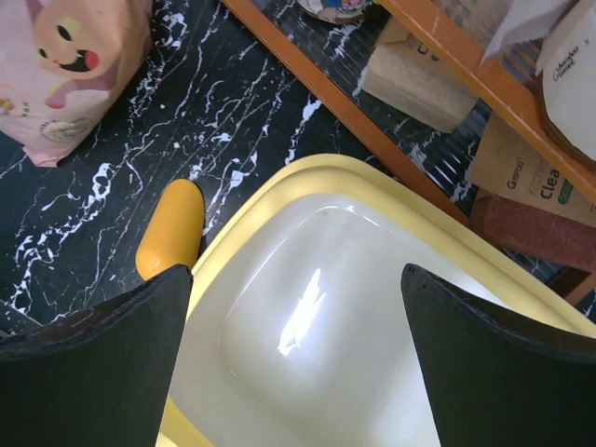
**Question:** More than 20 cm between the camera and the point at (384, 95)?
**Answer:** Yes.

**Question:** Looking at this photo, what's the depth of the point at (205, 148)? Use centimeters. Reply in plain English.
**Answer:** The depth of the point at (205, 148) is 40.6 cm.

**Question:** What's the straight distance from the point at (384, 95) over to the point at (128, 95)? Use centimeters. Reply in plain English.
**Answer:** The distance of the point at (384, 95) from the point at (128, 95) is about 28.9 cm.

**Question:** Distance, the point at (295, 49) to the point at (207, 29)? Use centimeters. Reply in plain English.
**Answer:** A string stretched from the point at (295, 49) to the point at (207, 29) would measure 11.6 cm.

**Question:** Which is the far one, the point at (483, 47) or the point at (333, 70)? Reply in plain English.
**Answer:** When the point at (483, 47) and the point at (333, 70) are compared by camera distance, the farther is the point at (333, 70).

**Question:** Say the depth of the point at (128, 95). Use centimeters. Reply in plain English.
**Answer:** The distance from the camera to the point at (128, 95) comes out to 41.9 cm.

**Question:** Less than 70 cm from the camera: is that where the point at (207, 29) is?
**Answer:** Yes.

